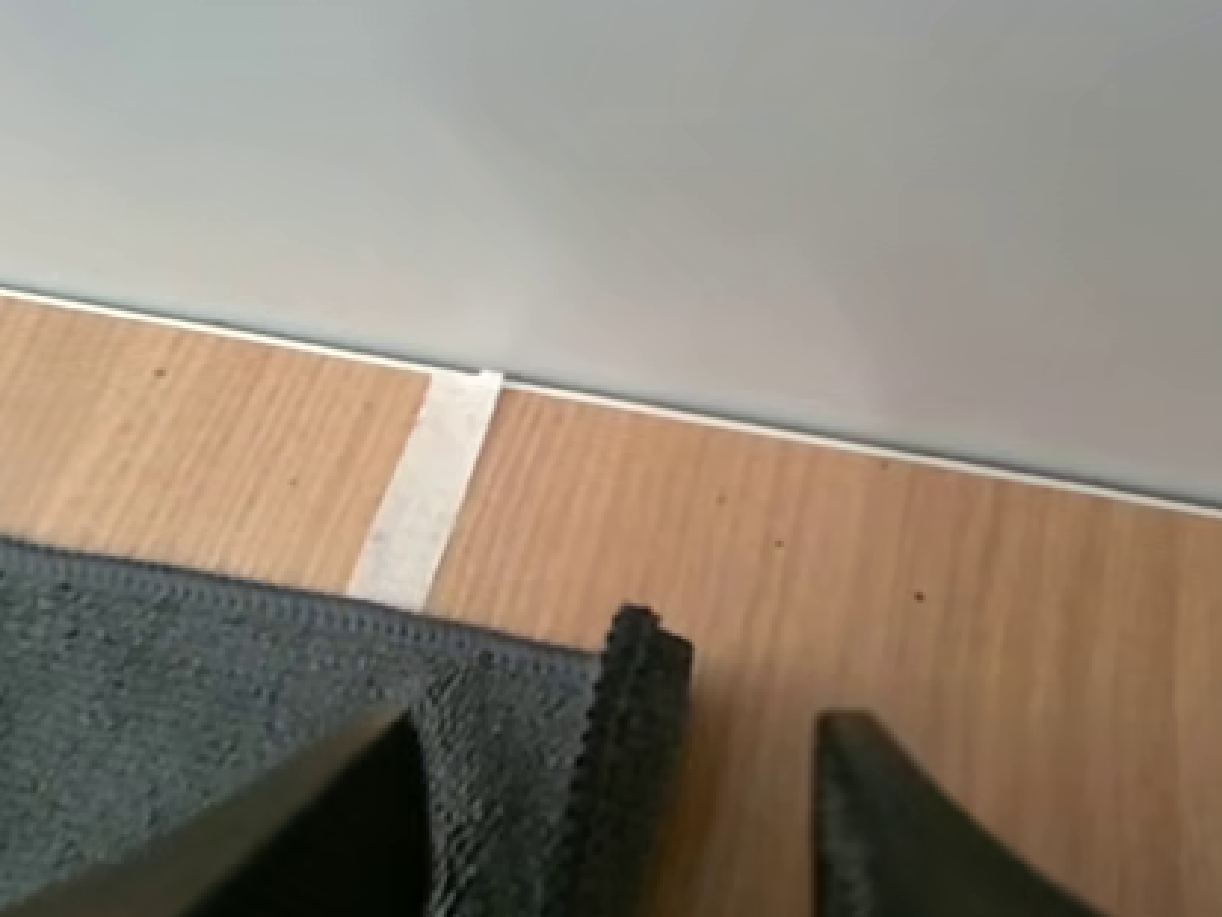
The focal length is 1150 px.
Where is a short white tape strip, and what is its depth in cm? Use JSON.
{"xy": [430, 483], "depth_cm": 16.7}
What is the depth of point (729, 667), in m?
0.152
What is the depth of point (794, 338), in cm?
15.1
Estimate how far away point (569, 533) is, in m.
0.162
